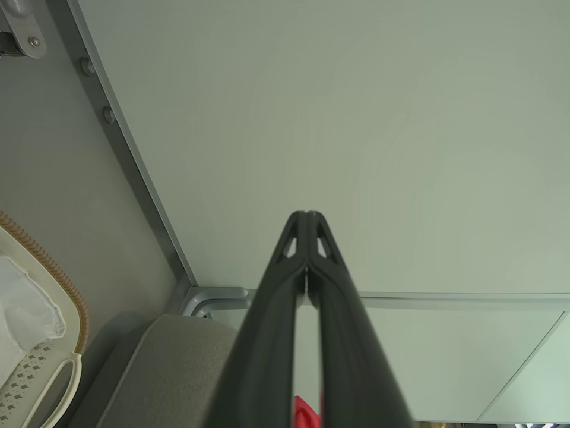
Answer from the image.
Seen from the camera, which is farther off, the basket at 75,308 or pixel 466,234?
Pixel 466,234
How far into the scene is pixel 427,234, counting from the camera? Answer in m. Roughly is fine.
0.70 metres
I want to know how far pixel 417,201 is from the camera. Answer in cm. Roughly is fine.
64 centimetres
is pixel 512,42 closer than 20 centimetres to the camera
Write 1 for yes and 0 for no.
0
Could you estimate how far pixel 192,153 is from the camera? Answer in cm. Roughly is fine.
65 centimetres
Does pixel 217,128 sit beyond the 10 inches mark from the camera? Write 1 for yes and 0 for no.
1
